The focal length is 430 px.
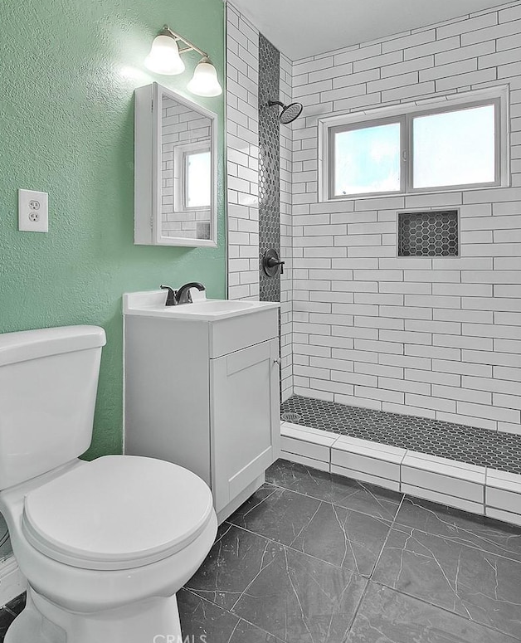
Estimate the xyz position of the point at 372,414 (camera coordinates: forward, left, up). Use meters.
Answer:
(2.84, -0.74, -0.61)

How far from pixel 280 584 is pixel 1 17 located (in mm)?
2078

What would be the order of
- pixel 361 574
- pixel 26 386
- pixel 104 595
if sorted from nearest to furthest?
1. pixel 104 595
2. pixel 26 386
3. pixel 361 574

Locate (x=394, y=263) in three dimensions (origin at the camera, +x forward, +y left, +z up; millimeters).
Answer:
(2835, -882, 382)

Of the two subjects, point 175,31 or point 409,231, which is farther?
point 409,231

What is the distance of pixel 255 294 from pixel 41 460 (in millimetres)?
1674

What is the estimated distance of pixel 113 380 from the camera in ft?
5.85

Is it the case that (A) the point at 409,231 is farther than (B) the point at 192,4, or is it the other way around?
(A) the point at 409,231

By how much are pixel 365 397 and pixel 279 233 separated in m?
1.29

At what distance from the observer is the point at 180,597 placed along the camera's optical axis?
1.45 m

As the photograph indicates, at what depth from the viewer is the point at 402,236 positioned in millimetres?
2835

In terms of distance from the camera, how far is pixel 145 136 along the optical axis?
1.80 meters

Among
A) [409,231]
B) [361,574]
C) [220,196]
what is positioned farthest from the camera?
[409,231]

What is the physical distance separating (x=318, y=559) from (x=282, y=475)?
25.7 inches

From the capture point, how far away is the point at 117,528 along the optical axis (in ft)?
3.48

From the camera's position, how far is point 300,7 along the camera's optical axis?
2476mm

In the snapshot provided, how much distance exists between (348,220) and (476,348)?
3.81ft

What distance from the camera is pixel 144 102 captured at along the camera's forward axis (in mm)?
1796

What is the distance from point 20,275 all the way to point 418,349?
7.55ft

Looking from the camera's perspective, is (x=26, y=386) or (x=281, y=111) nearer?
(x=26, y=386)

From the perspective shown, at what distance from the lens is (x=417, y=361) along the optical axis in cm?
280

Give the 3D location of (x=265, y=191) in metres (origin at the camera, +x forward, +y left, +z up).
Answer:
(2.82, -0.03, 0.85)

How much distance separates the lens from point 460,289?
2.65m
